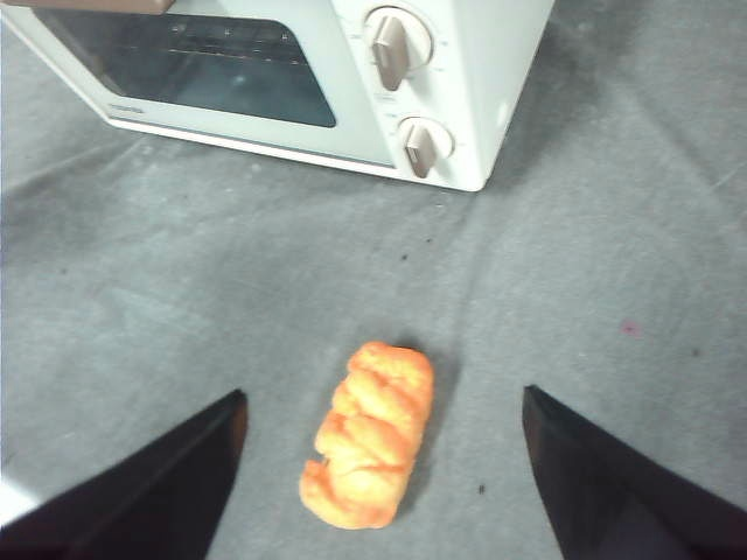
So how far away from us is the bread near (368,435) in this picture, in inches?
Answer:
Estimated at 11.5 in.
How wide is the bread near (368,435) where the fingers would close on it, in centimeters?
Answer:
The bread near (368,435): about 5.8 cm.
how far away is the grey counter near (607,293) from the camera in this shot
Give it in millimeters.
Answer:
I'd estimate 338 mm.
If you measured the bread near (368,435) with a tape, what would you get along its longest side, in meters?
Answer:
I'd put the bread near (368,435) at 0.105 m.
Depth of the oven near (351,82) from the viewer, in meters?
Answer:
Approximately 0.312 m.
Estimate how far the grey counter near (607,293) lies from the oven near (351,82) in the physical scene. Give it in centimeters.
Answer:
Somewhere around 20.7 cm.
